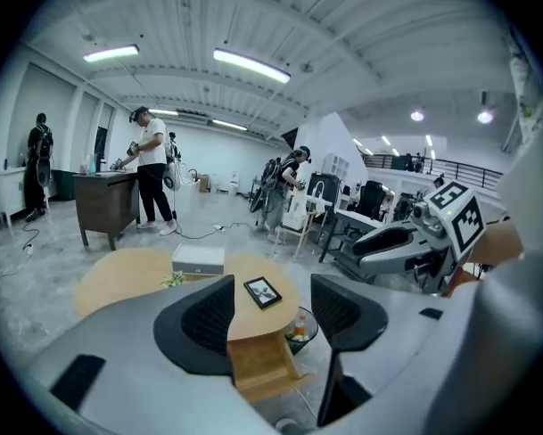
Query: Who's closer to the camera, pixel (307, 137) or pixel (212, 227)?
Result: pixel (212, 227)
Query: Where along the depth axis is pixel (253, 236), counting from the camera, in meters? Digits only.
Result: 2.17
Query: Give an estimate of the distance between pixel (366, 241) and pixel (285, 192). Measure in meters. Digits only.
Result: 1.92
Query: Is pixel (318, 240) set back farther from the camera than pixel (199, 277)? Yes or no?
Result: Yes
